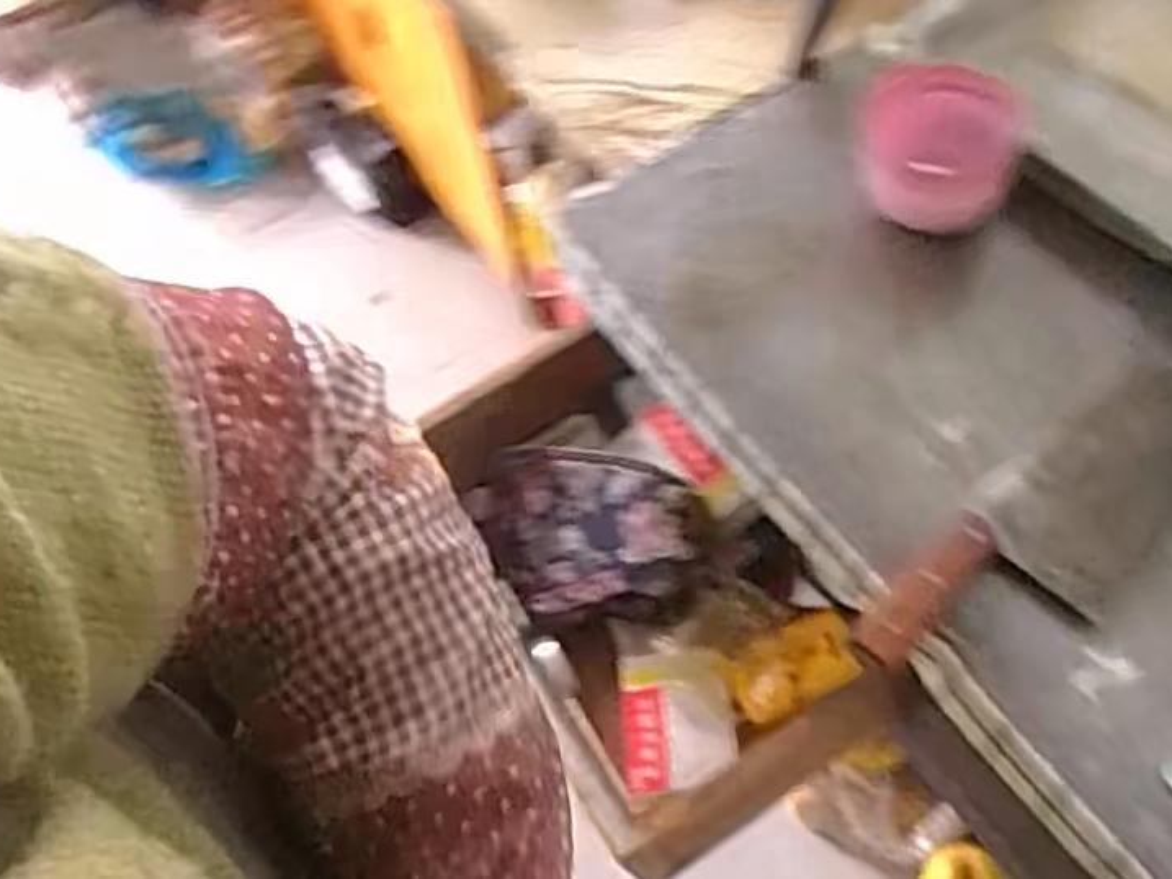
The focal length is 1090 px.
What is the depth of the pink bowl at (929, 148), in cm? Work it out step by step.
Opposite edges: (939, 62), (939, 235)
True span ≈ 12.5 cm
Span in pixels = 235 − 62 = 173 px
Distance from the camera = focal length × true span / span in pixels = 1090 × 12.5 / 173 = 78.8 cm
